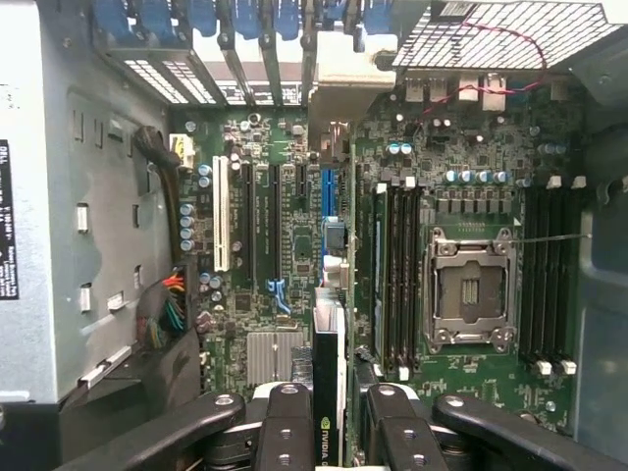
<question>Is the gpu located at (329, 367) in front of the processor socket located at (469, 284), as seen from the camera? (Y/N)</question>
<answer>Y</answer>
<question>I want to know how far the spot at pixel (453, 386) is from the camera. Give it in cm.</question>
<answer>31.8 cm</answer>
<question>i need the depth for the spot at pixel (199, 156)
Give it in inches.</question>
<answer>11.7 in</answer>
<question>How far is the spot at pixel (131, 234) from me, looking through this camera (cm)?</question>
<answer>23.5 cm</answer>
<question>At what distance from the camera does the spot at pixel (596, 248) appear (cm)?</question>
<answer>30.1 cm</answer>
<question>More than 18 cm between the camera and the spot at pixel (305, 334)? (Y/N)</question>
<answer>Y</answer>
